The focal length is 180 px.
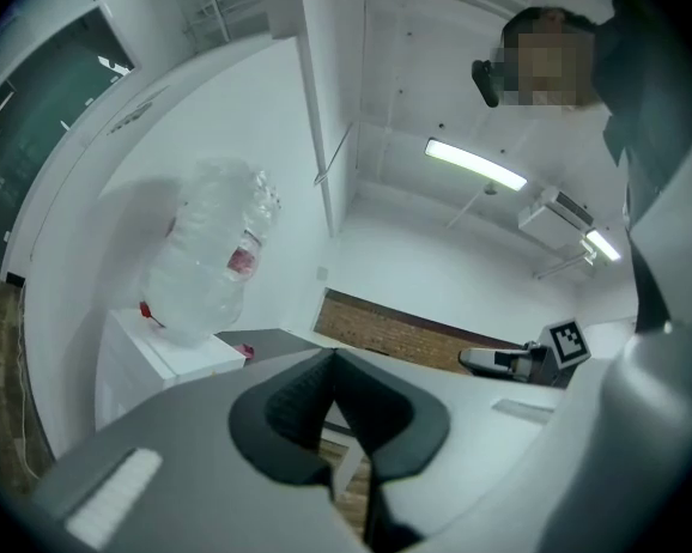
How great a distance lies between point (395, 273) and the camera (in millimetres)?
2504

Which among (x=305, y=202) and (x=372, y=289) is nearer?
(x=305, y=202)

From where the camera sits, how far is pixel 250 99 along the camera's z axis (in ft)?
1.457

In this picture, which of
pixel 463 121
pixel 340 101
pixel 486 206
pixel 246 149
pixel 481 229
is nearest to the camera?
pixel 246 149

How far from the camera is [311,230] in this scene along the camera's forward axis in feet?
5.473

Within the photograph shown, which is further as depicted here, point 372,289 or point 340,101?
point 372,289

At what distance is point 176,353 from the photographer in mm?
268

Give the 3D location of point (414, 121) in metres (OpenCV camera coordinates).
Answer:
(0.818, -1.726, 1.588)

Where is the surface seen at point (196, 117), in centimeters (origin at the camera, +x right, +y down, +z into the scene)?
(-42.6, -45.5, 30.8)

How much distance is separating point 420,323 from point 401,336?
328 mm

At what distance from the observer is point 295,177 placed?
1.016m

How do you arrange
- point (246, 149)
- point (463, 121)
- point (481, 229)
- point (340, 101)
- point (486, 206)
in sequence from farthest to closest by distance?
point (481, 229) → point (486, 206) → point (463, 121) → point (340, 101) → point (246, 149)

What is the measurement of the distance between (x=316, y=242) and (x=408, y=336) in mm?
1750

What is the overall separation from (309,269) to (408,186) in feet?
6.113

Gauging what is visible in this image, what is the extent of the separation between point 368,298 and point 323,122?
2.020 meters

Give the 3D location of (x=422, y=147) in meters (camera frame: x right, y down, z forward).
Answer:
(0.941, -1.515, 1.802)

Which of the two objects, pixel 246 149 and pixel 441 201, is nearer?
pixel 246 149

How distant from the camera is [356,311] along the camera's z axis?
2499 mm

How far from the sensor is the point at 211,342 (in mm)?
408

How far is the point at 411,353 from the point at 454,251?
1.616m

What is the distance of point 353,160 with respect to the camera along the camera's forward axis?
79.34 inches

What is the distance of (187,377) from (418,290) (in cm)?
254.8

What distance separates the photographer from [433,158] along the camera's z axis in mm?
1878
